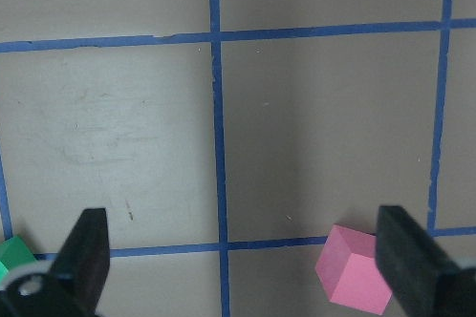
In the camera's view, should the gripper head right or left to get from the pink cube at column 353, row 282 to the green cube at column 11, row 253?
A: right
B: left

B

For someone behind the camera facing the same way, is the pink cube at column 353, row 282 on their left-hand side?
A: yes
B: no

B

Would a sideways shift to the camera's left take the gripper away from or toward the green cube at column 11, row 253?
A: away from
B: toward

B

